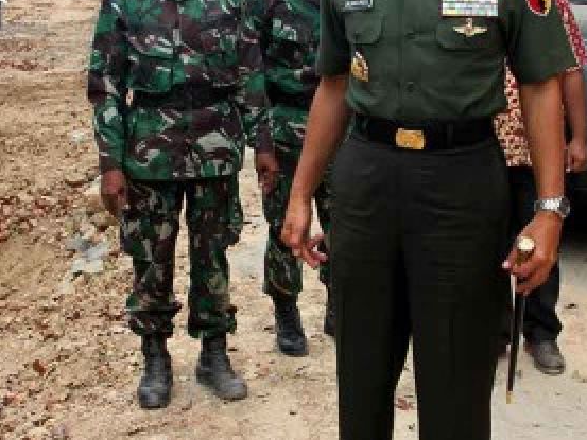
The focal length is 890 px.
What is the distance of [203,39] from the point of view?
3.54 m

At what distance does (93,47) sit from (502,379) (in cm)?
226

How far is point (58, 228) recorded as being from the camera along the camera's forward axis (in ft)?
22.1

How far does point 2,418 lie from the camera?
407 cm

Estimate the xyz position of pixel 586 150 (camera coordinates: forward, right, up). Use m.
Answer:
(3.65, 1.22, 0.29)

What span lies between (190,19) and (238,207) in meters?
0.86

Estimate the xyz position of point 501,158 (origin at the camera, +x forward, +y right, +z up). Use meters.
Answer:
(2.31, 0.55, 0.16)

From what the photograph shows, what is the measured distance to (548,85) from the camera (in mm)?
2179

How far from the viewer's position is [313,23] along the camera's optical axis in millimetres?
3999

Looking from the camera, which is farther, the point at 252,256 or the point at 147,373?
the point at 252,256

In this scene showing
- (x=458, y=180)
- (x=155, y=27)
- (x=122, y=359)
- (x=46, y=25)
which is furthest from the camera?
(x=46, y=25)

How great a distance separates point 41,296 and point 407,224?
392 cm

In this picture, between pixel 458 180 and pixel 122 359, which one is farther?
pixel 122 359

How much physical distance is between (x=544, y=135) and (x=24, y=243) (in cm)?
512

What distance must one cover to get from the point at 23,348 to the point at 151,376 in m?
1.30

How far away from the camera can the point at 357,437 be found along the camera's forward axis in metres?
2.48

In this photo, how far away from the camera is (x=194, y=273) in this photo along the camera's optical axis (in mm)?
3833

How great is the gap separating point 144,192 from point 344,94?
4.57ft

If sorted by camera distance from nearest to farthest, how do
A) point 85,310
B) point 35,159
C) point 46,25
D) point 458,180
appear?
1. point 458,180
2. point 85,310
3. point 35,159
4. point 46,25

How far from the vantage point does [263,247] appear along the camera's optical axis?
19.1ft

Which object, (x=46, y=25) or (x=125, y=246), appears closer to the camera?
(x=125, y=246)

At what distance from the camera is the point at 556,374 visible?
402 cm

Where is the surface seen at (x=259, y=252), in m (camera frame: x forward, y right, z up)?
(5.71, -0.21, -0.21)
